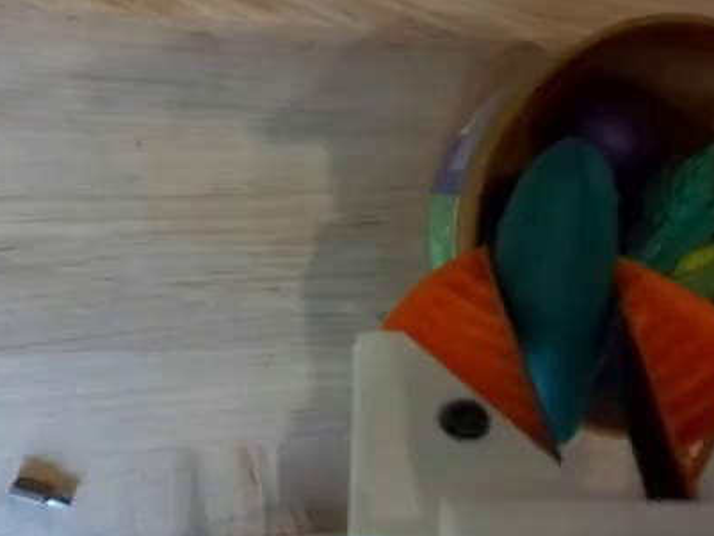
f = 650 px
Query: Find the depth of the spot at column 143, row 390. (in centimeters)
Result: About 28.4 centimeters.
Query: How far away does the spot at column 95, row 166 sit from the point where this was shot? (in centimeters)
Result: 27.7 centimeters from the camera.
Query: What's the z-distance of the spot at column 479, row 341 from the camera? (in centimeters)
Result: It's about 13.6 centimeters away.
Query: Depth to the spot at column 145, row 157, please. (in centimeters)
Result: Looks like 28.0 centimeters.
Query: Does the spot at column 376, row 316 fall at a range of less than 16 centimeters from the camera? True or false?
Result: false
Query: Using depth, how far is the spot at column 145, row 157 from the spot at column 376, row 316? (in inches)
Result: About 4.8 inches apart.
